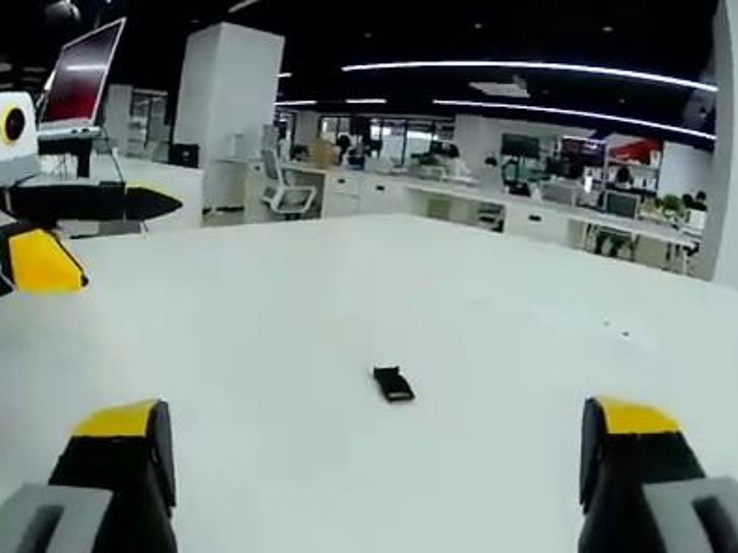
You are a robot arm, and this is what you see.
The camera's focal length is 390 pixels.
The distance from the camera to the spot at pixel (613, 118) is 14.5 feet.
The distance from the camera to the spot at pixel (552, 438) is 0.8 feet.
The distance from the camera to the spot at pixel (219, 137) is 15.4 feet.
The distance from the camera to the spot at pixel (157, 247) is 1.8 feet.
